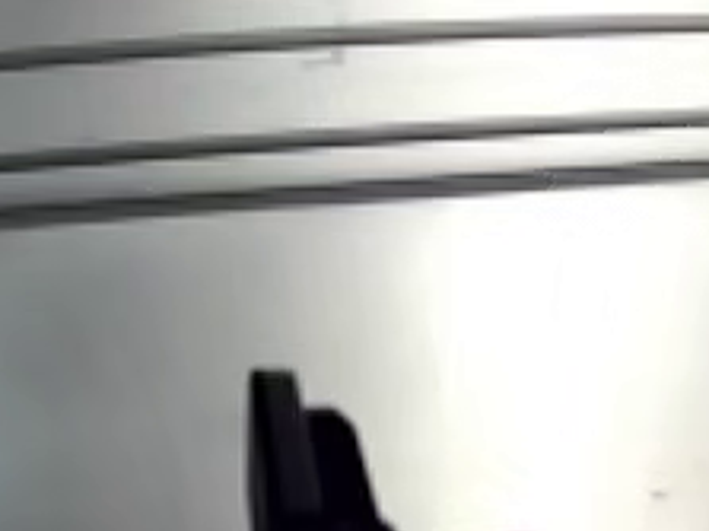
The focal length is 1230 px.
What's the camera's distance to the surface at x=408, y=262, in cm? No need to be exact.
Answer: 61
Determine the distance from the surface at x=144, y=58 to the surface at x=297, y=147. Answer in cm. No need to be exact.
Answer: 9
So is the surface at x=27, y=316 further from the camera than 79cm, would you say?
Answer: no
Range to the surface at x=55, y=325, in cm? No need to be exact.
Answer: 59
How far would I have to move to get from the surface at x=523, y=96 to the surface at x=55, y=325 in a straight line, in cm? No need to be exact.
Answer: 26
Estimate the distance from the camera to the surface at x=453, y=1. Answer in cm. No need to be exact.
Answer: 58
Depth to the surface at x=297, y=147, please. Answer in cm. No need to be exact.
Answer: 59
